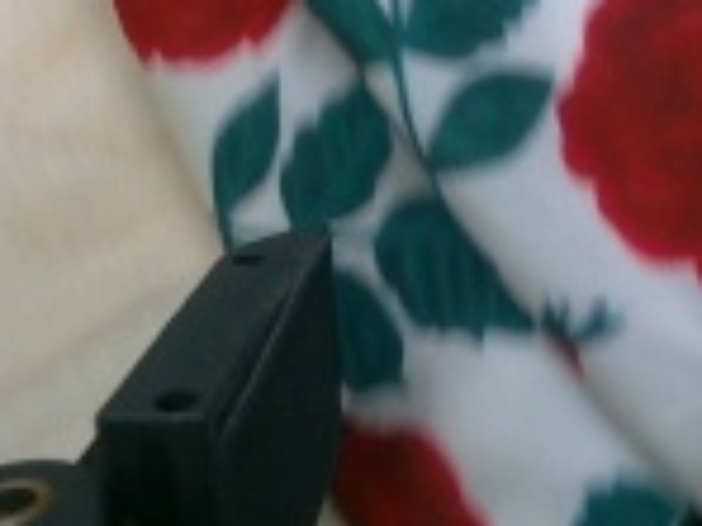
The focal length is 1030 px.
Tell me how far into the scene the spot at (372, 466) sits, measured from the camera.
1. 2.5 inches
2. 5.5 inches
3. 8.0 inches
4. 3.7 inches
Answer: 4
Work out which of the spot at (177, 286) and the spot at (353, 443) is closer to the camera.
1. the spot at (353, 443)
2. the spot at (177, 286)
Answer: 1
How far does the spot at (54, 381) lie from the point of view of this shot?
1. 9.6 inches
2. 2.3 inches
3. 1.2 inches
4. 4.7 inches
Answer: 4
